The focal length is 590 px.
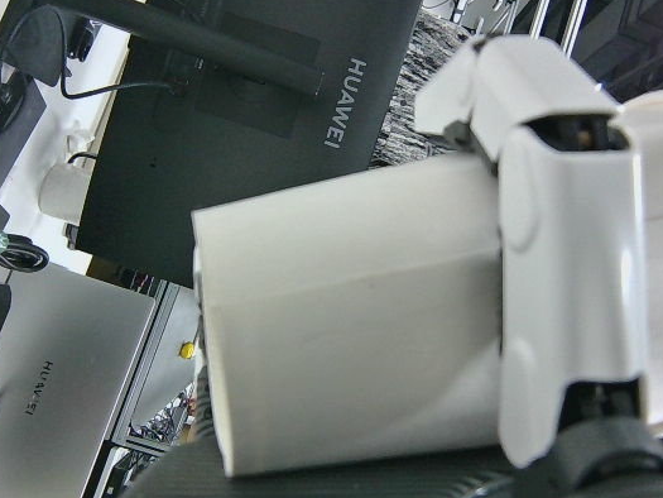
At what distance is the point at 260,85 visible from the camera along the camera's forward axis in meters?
0.690

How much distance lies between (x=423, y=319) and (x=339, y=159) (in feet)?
1.982

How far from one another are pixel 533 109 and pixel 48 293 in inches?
33.07

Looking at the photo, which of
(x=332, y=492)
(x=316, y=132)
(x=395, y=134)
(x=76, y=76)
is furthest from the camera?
(x=395, y=134)

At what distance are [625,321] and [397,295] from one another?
0.110ft

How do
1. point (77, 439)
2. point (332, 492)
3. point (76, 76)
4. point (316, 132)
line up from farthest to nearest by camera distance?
point (76, 76) > point (77, 439) > point (316, 132) > point (332, 492)

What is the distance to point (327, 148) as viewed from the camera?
2.254 ft

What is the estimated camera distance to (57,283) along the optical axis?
811mm

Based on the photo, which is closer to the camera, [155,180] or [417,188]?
[417,188]

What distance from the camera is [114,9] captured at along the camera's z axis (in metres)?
0.601

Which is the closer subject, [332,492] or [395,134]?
[332,492]

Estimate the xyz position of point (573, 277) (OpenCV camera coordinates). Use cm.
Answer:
(3.2, 0.4, 7.6)

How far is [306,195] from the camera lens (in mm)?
105

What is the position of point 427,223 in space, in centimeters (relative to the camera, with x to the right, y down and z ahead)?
(1.6, -0.4, 9.7)

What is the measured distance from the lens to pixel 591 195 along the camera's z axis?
0.244 ft

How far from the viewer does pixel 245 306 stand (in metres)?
0.093

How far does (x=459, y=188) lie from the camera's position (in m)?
0.100

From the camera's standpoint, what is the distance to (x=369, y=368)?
0.095 m

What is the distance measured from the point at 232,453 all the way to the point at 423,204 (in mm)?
52

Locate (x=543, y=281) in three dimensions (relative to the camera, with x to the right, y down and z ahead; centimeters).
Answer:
(2.9, 0.4, 7.8)

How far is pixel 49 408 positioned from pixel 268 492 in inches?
30.86

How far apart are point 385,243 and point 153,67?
27.00 inches

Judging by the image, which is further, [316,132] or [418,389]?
[316,132]
